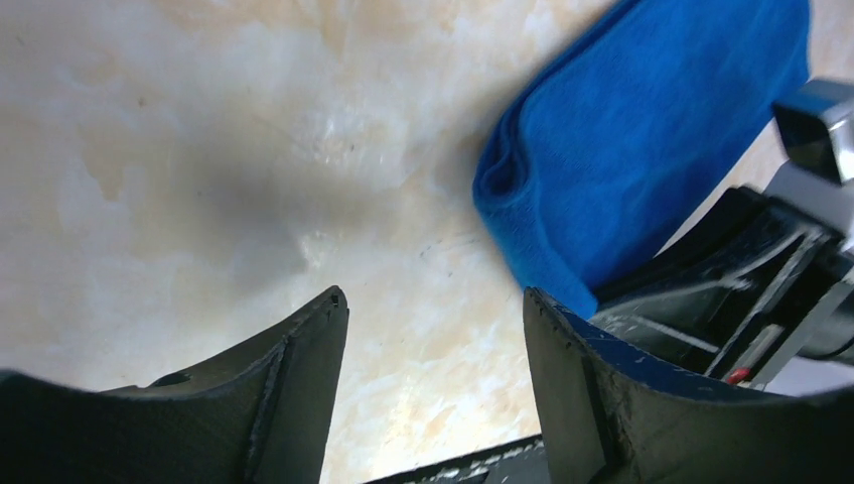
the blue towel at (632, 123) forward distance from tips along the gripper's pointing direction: 110 mm
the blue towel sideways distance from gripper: 103 mm right
